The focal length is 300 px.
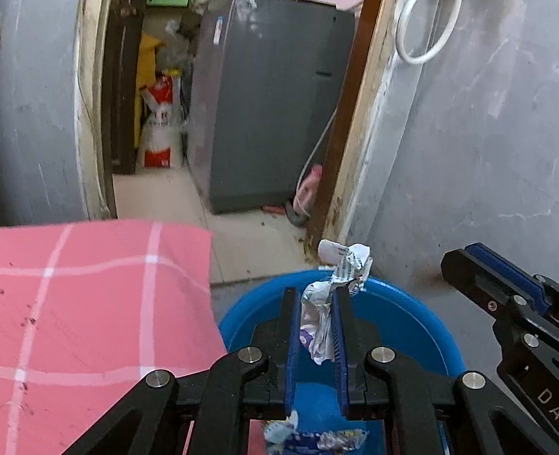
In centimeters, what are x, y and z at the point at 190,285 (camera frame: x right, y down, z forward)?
(-7.3, 4.6, 23.3)

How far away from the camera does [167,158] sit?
1457 mm

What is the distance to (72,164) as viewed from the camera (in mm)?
538

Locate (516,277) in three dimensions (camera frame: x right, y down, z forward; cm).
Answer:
(11.6, 2.6, 11.3)

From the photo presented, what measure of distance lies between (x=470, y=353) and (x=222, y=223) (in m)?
0.96

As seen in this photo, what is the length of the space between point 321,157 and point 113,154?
100.0cm

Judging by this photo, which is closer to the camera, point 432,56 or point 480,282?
point 480,282

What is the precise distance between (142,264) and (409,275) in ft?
2.54

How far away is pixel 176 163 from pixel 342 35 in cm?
102.7

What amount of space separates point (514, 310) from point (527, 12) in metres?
0.69

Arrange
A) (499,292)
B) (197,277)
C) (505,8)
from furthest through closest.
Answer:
(505,8)
(197,277)
(499,292)

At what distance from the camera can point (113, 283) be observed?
0.661 feet

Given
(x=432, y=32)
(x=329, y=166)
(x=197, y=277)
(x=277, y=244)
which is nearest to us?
(x=197, y=277)

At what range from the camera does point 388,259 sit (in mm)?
893

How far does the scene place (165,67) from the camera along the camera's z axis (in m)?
1.32

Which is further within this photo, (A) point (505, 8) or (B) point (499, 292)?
(A) point (505, 8)

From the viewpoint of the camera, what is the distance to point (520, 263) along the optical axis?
0.47m

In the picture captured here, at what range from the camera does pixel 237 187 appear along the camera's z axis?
1.15m

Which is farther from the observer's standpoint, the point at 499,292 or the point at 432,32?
the point at 432,32

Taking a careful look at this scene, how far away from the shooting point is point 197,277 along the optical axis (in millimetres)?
253

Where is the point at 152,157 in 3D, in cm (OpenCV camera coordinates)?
(-66.6, -35.2, 142.3)

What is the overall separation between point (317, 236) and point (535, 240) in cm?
69.2

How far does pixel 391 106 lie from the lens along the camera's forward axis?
72.8 centimetres
